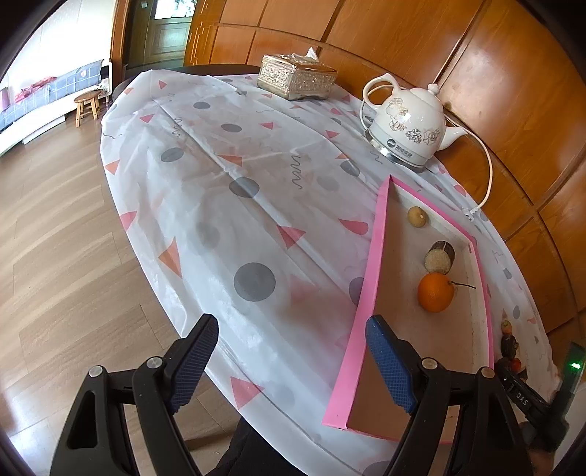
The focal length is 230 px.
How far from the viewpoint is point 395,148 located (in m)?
0.354

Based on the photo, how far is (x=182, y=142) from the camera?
0.217m

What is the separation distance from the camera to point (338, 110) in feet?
1.428

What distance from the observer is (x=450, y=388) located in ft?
0.166

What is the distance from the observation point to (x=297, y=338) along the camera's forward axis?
0.470 ft

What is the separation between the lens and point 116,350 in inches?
17.47

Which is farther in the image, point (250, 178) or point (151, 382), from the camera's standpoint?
point (250, 178)

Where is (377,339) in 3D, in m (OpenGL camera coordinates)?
(0.040, -0.039, -0.094)

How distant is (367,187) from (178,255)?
0.240 meters

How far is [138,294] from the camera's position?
0.551 m

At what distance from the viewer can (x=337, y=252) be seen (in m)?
0.193

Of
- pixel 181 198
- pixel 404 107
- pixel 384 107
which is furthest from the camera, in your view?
pixel 384 107

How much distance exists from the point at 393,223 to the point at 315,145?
153 mm

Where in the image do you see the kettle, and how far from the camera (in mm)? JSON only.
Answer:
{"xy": [407, 130], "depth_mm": 318}

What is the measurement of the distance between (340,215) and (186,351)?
0.193m

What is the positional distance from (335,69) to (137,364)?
1000 mm

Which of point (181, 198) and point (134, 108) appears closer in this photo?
point (181, 198)

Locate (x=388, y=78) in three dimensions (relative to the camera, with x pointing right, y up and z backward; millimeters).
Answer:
(186, 339, -302)
